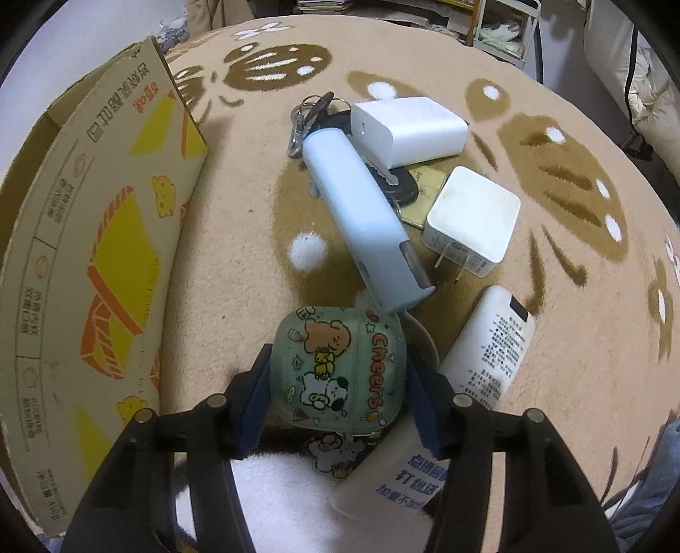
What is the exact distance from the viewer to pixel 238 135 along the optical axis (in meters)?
0.165

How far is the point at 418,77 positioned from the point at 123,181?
24.7cm

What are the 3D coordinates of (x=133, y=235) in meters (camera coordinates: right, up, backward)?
(-0.102, 0.023, -0.099)

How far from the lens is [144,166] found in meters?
0.097

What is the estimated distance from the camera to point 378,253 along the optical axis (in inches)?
4.63

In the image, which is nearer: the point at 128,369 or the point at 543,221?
the point at 128,369

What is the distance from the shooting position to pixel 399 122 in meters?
0.126

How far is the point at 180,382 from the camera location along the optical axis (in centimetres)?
12.3

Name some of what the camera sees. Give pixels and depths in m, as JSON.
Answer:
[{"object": "green earbud case", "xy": [338, 366], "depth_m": 0.096}]

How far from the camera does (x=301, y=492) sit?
4.06 inches

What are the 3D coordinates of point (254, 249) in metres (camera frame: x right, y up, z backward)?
(-0.047, 0.019, -0.141)

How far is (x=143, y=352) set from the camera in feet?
0.360

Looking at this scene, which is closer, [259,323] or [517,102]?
[259,323]

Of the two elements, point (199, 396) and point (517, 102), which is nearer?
point (199, 396)

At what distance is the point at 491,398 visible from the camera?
3.89 inches

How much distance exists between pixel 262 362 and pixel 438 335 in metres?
0.085

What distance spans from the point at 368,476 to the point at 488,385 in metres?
0.068

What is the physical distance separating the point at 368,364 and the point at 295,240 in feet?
0.257
